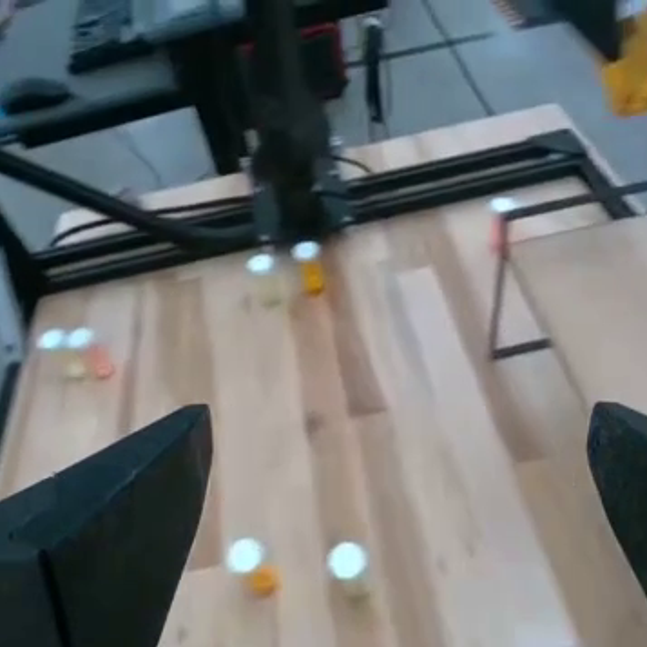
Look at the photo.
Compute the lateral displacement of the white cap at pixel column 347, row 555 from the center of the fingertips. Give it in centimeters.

left by 1.2

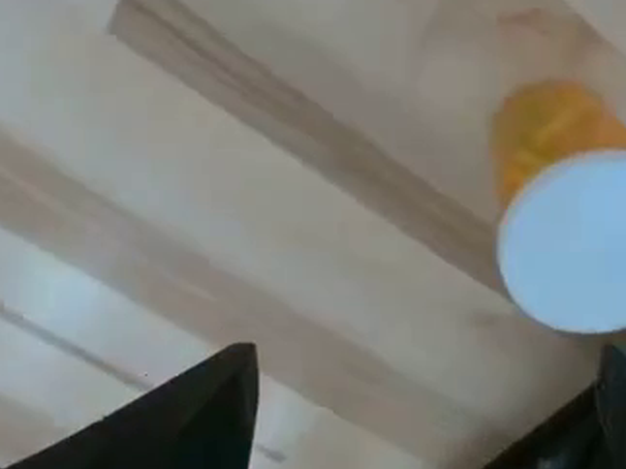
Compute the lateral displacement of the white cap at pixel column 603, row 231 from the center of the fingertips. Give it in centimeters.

right by 4.2

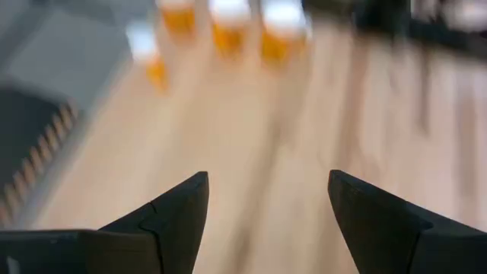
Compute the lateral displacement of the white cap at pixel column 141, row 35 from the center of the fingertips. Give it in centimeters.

left by 11.6

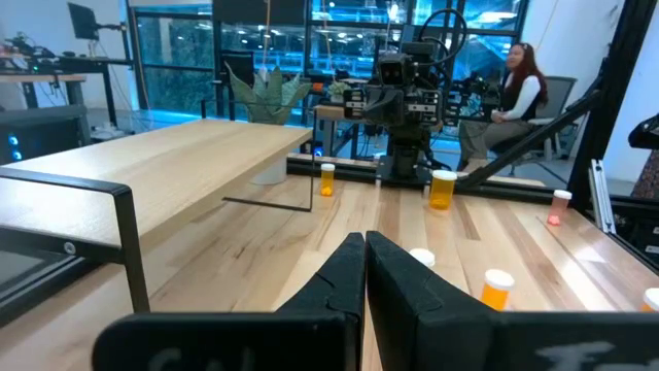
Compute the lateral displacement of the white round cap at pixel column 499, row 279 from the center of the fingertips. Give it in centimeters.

right by 15.3

